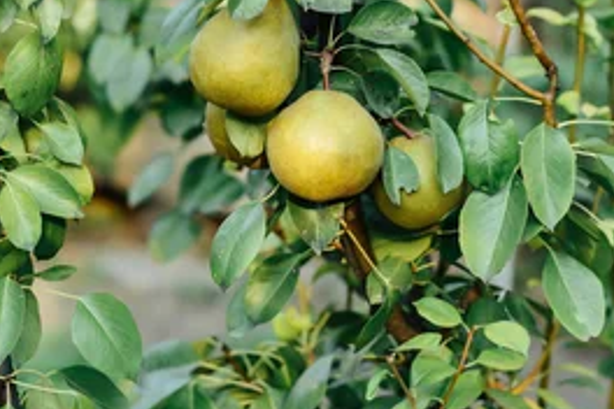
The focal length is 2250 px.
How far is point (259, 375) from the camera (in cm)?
156.9
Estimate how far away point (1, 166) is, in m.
1.307
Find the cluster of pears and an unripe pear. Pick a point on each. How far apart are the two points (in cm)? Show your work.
Cluster of pears: at (303, 126), depth ~ 126.3 cm
Unripe pear: at (324, 147), depth ~ 125.8 cm
Gap across the image ~ 1.7 cm
Depth gap = 126.3 - 125.8 = 0.5 cm
Total distance = sqrt(gap across the image**2 + depth gap**2) = sqrt(1.7**2 + 0.5**2) = 1.8 cm
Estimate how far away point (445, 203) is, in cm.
135.0
